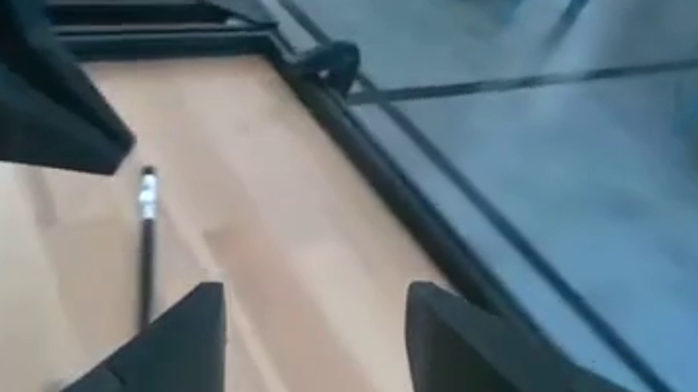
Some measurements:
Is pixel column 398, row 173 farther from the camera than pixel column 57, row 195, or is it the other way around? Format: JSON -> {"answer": "pixel column 398, row 173"}
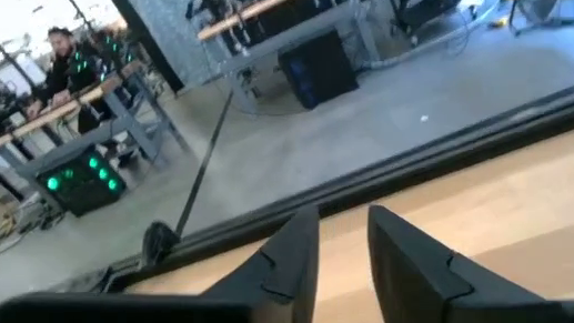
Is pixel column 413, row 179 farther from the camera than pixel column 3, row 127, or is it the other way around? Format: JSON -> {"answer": "pixel column 3, row 127"}
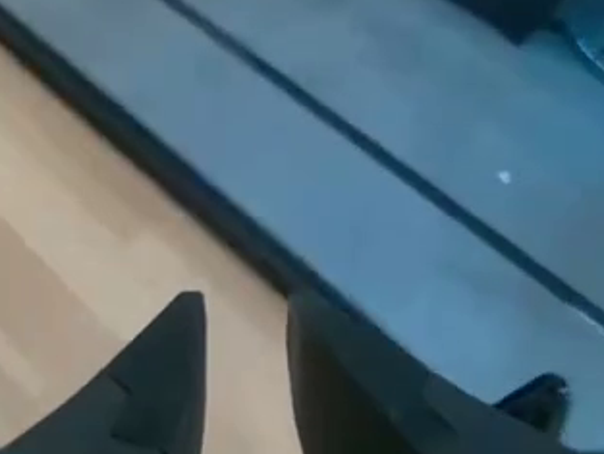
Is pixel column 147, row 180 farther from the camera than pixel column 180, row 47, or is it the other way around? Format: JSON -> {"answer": "pixel column 180, row 47"}
